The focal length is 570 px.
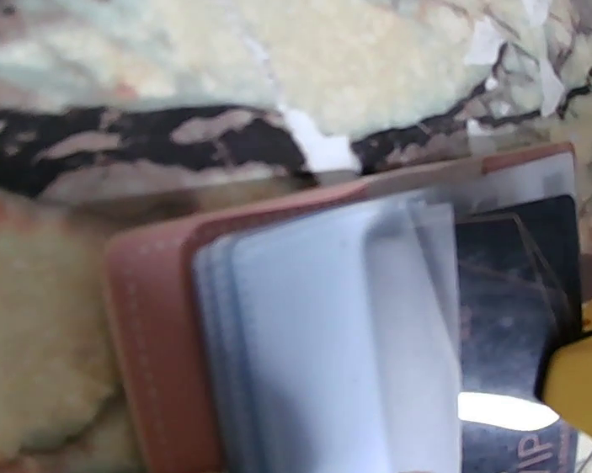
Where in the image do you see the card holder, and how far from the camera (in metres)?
(140,342), 0.088 metres

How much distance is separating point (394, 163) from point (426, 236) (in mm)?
25

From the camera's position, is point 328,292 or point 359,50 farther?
point 359,50

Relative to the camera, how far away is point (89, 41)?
0.085 meters

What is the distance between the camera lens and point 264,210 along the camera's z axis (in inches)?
4.10

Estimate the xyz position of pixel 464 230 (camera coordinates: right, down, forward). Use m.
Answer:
(0.038, -0.001, 0.124)

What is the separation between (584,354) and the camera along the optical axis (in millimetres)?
125

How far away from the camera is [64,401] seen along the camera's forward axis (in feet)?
0.278

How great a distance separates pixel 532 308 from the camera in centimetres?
13.0

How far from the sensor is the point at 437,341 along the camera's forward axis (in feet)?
0.401

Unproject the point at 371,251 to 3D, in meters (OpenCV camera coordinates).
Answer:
(0.015, 0.003, 0.110)

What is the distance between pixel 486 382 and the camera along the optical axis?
0.130m

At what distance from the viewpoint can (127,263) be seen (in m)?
0.087

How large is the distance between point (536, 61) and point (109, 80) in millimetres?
157

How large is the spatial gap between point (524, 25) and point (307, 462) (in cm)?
16.2

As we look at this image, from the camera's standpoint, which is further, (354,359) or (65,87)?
(354,359)

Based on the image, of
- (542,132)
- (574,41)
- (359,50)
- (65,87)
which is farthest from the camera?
(574,41)

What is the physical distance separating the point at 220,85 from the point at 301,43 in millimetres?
23
